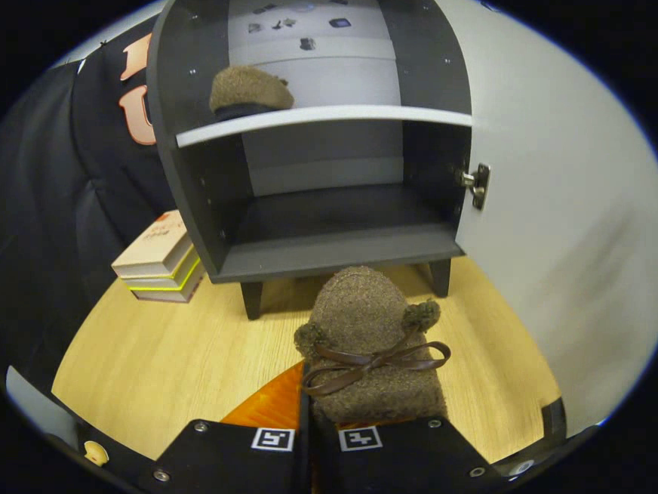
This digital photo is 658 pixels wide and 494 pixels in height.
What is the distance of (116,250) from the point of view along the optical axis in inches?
25.96

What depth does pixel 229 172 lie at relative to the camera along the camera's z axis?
0.35 meters

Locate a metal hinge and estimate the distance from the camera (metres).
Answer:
(475, 183), 0.232 metres

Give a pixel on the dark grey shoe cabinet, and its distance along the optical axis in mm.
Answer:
(315,133), 449 mm

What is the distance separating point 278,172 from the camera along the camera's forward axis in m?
0.49

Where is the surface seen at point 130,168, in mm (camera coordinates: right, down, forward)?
(-630, -311, 569)

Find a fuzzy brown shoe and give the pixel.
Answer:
(370, 336)

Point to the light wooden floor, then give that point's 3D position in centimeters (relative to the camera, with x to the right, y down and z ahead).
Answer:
[157, 359], at (-27.1, 20.2, 28.2)

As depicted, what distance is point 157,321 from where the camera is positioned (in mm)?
356

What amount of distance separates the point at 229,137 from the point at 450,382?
0.53 m

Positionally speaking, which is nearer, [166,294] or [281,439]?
[281,439]

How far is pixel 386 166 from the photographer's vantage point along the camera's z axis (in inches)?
19.82

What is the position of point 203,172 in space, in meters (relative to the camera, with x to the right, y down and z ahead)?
(-0.151, -0.107, 0.262)

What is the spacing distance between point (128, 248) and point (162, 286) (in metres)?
0.14

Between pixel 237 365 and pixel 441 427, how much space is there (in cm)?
30.5

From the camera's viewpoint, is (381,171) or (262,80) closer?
(262,80)

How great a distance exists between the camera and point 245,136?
0.43m

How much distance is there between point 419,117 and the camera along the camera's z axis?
0.668 feet

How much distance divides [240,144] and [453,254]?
43.1cm

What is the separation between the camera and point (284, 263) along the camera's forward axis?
0.966 ft

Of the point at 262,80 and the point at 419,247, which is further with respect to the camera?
the point at 419,247
